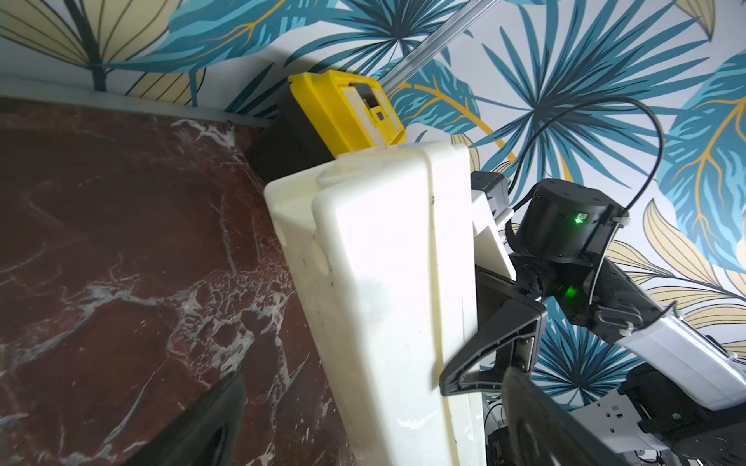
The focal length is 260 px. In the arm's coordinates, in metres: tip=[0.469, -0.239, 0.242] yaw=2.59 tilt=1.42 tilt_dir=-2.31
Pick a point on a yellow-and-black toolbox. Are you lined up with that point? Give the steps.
Yellow-and-black toolbox: pixel (347, 109)
Spot straight below the gripper: (123, 463)
Gap right in the picture ≈ -0.012 m (measured parallel to the ground, though from here the point appears right of the landing spot)
Gap up in the picture ≈ 0.318 m
Picture right, in the arm's axes = (cos(yaw), sin(yaw)) = (cos(2.59), sin(2.59)) = (-0.852, 0.524)
Picture up, in the arm's axes = (-sin(yaw), cos(yaw)) = (-0.524, -0.852)
Move = gap right × picture right + gap up × picture up = -0.012 × (-0.852, 0.524) + 0.318 × (-0.524, -0.852) = (-0.156, -0.277) m
New position = tip + move = (0.469, -0.239) + (-0.156, -0.277) = (0.313, -0.516) m
Distance to move = √((-0.156)² + (-0.277)²) = 0.318 m
Lined up (within 0.02 m)? 0.318 ≥ 0.02, so no
